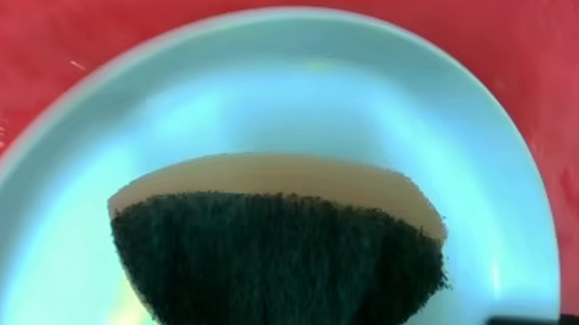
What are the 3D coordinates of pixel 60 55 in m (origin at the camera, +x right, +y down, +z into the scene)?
(-0.053, -0.025, 0.125)

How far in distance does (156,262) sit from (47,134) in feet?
0.192

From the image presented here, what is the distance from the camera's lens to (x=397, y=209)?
6.49 inches

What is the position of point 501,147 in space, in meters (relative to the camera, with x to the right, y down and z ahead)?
(0.068, -0.004, 0.180)

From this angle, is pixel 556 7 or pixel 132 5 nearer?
pixel 132 5

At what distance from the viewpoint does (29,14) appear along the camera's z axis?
12.2cm

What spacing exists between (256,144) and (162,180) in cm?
2.8

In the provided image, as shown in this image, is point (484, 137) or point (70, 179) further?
point (484, 137)

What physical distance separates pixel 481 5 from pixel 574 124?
0.063 meters

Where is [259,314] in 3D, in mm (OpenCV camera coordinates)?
(-5, 23, 82)

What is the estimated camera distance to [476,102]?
173mm

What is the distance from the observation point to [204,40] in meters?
0.138

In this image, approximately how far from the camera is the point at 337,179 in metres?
0.157

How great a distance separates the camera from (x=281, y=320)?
0.082 m

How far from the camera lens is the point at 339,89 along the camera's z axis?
15.5cm

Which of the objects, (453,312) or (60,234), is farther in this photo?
(453,312)

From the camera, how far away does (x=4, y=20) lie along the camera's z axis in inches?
4.70

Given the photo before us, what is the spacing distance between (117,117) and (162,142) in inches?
0.50

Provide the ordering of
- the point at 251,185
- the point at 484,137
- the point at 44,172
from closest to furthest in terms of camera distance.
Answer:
1. the point at 44,172
2. the point at 251,185
3. the point at 484,137

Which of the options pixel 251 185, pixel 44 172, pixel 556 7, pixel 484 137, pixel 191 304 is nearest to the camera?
pixel 191 304

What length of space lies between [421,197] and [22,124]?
0.116 m

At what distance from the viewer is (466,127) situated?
6.80 inches

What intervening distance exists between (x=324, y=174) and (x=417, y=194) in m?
0.034
